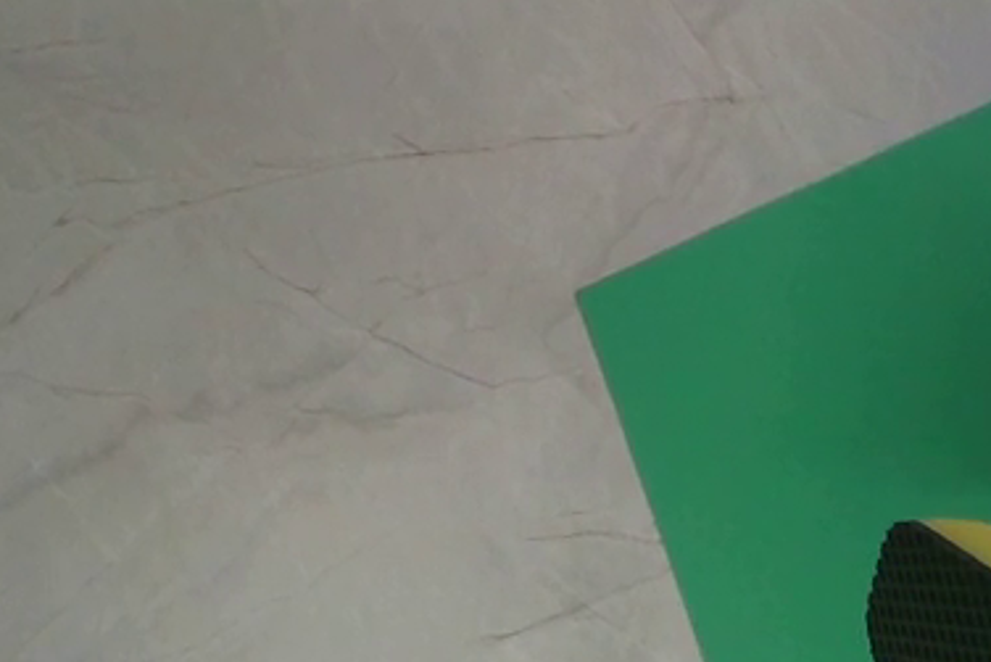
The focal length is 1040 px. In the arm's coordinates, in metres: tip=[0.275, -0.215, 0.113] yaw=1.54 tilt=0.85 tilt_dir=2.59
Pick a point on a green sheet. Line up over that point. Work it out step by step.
Green sheet: pixel (865, 354)
Spot straight below the gripper: (79, 521)
Gap right in the picture ≈ 0.205 m
Gap up in the picture ≈ 0.035 m
Picture right, in the arm's axes = (cos(yaw), sin(yaw)) = (cos(1.54), sin(1.54)) = (0.031, 1.000)
Picture up, in the arm's axes = (-sin(yaw), cos(yaw)) = (-1.000, 0.031)
Move = gap right × picture right + gap up × picture up = 0.205 × (0.031, 1.000) + 0.035 × (-1.000, 0.031) = (-0.029, 0.206) m
Goal = tip + move = (0.275, -0.215) + (-0.029, 0.206) = (0.246, -0.009) m
Length of the move = √((-0.029)² + 0.206²) = 0.208 m
Lined up already (within 0.02 m)? 0.208 ≥ 0.02, so no
